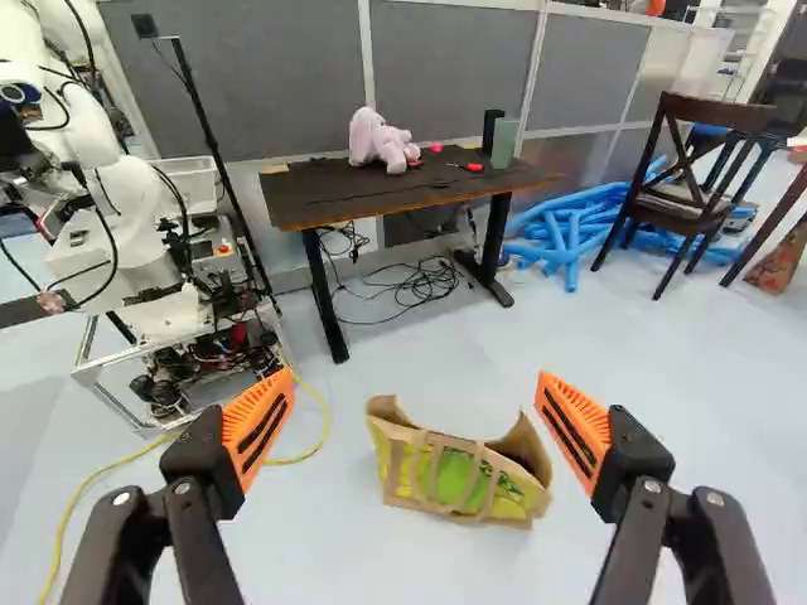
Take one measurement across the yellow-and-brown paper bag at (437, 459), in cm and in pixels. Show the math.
Actual span: about 43.9 cm
Opposite edges: (375, 452), (549, 473)
Span in the image = sqrt((549 - 375)^2 + (473 - 452)^2) = 175 px
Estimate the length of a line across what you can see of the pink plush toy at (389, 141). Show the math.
Actual span: about 24.7 cm
Opposite edges: (349, 132), (418, 148)
Span in the image = sqrt((418 - 349)^2 + (148 - 132)^2) = 71 px
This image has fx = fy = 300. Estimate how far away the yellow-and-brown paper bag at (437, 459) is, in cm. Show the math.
Distance from the camera = focal length * actual span / span in the image = 300 * 43.9 / 175 = 75.3 cm
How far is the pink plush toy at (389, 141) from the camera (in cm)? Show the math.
Distance from the camera = focal length * actual span / span in the image = 300 * 24.7 / 71 = 104.4 cm
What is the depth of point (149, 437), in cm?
96.0
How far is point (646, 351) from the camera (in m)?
1.334
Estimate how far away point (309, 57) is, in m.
0.979
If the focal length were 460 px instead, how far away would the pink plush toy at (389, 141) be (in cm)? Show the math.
Distance from the camera = focal length * actual span / span in the image = 460 * 24.7 / 71 = 160.0 cm
